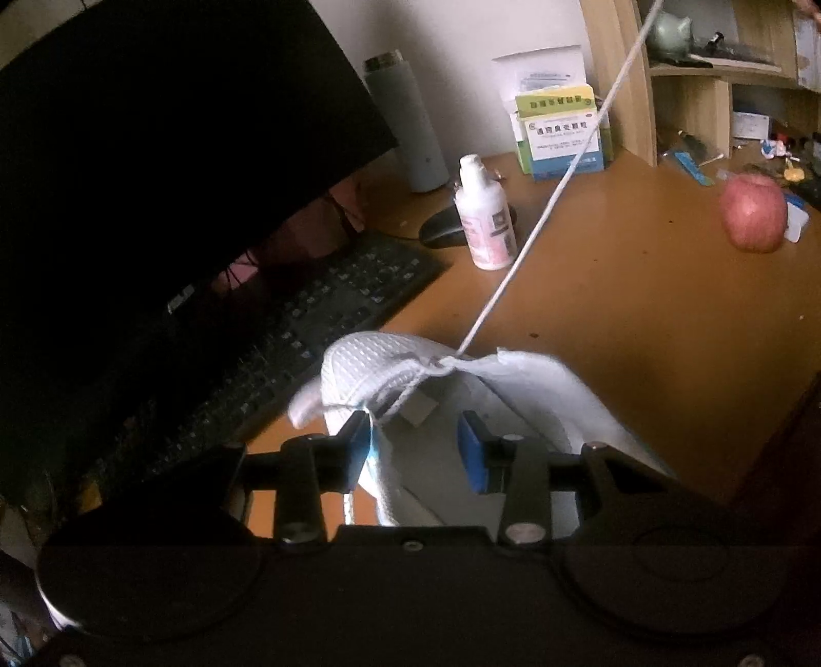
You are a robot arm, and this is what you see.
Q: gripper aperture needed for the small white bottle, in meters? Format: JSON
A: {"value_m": 0.043}
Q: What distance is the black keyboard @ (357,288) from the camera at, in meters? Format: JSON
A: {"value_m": 0.370}
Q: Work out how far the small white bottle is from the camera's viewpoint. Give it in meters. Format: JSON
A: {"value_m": 0.311}
